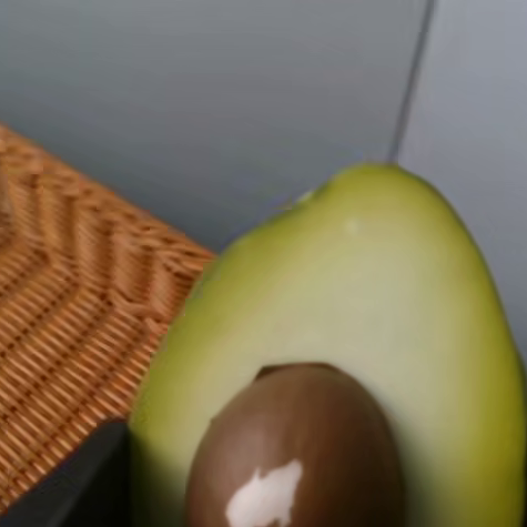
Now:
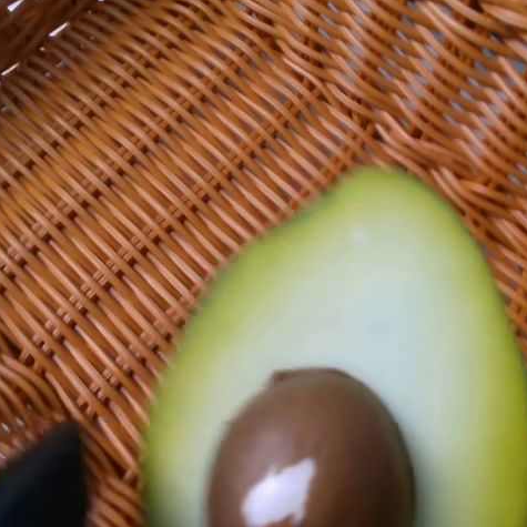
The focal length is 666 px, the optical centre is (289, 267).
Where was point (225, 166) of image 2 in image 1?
[13, 333]
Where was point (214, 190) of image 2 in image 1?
[6, 348]
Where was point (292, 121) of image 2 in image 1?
[55, 300]
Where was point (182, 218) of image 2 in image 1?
out of view
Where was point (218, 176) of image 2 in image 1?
[8, 340]
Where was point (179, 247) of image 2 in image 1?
out of view
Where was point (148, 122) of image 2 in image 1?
out of view
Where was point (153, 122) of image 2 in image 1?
out of view
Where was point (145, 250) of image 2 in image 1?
out of view
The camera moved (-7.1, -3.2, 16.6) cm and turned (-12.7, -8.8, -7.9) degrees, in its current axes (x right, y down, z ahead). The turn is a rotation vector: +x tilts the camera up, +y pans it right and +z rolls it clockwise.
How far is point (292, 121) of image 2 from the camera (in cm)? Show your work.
In image 1: (55, 300)
Lens distortion: small
Without the rotation = (55, 300) rotated by (12.7, 8.8, 7.9) degrees = (170, 128)
Disparity in x = 170 - 292 = -122 px
Pixels from centre = 170 - 289 = -119 px
Depth = (focal length * move right - pixels from centre * move ahead) / disparity = (666 * (-7.1) - (-119) * 16.6) / (-122) = (-4728.6 - (-1975.4)) / (-122) = -2753.2 / (-122) = 22.6 cm
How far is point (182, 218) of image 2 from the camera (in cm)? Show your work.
In image 1: out of view, so can't triangulate
Depth by eye ≈ 22.5 cm
